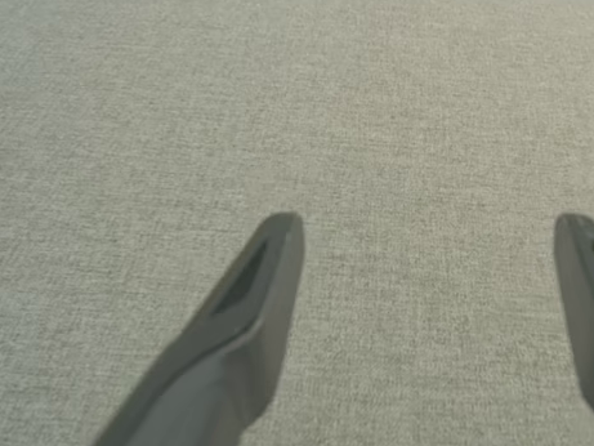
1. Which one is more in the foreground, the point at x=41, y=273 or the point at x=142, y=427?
point at x=142, y=427
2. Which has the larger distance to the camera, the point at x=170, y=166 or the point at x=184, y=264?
point at x=170, y=166
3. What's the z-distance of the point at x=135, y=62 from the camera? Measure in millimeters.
304
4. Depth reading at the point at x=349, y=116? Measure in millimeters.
269
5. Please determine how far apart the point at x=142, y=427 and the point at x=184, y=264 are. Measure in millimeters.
141
